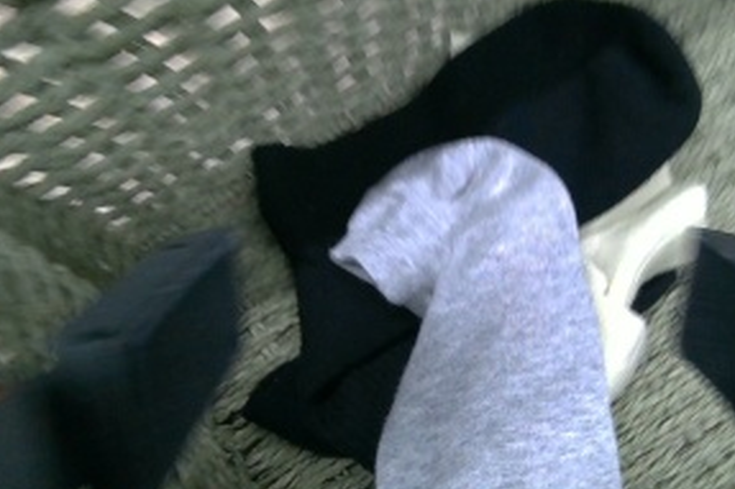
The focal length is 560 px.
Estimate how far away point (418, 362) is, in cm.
15.8
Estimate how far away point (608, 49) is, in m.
0.193
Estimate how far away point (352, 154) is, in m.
0.205
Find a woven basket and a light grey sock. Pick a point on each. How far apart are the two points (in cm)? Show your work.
Woven basket: pixel (90, 80), depth ≈ 13.0 cm
Light grey sock: pixel (498, 477), depth ≈ 14.6 cm
Offset across the image ≈ 14.0 cm
Depth offset = 14.6 − 13.0 = 1.6 cm
Straight-line distance = √(offset across the image² + depth offset²) = √(14.0² + 1.6²) = 14.1 cm
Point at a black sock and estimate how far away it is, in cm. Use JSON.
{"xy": [574, 85], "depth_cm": 19.4}
